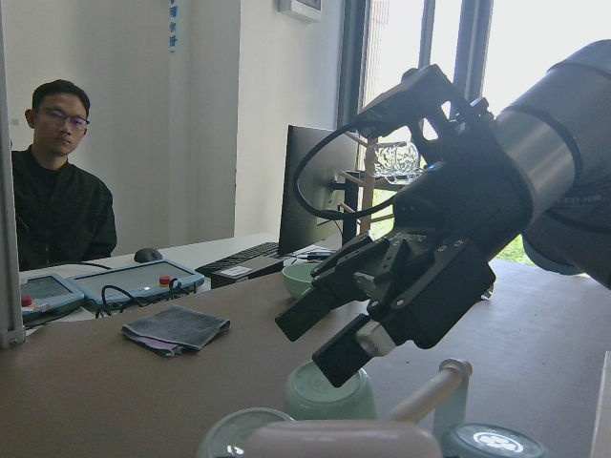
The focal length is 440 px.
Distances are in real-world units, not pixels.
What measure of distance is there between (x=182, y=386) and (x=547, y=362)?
1.772 ft

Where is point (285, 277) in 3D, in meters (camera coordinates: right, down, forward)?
(-0.039, 0.088, 0.857)

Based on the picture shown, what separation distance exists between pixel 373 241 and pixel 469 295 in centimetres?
9.1

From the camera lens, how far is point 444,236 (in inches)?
10.58

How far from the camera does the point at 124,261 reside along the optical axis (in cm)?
145.3

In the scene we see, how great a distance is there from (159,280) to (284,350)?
586 mm

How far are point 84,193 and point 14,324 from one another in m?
1.185

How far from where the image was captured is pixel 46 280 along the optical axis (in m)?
1.139

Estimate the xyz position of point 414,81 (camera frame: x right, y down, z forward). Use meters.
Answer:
(0.068, -0.094, 0.277)

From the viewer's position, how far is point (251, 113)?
259.4 centimetres

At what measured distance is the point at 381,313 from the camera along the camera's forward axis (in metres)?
0.239

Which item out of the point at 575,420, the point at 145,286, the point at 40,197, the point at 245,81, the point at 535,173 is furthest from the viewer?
the point at 245,81

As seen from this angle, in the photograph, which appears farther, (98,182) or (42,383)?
(98,182)

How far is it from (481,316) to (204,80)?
87.02 inches

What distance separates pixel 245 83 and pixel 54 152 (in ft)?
3.965

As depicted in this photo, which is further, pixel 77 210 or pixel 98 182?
pixel 98 182

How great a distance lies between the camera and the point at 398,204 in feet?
1.006

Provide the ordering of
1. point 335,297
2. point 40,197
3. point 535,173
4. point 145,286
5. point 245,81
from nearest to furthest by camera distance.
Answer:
point 535,173, point 335,297, point 145,286, point 40,197, point 245,81

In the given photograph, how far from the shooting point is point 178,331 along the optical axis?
2.272 feet

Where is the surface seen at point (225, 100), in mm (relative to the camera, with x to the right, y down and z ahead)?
(-456, -746, 2528)

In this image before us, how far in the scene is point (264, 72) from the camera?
262.1 centimetres

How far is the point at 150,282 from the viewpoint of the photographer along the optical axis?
3.851 ft

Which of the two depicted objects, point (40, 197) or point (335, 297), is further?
point (40, 197)
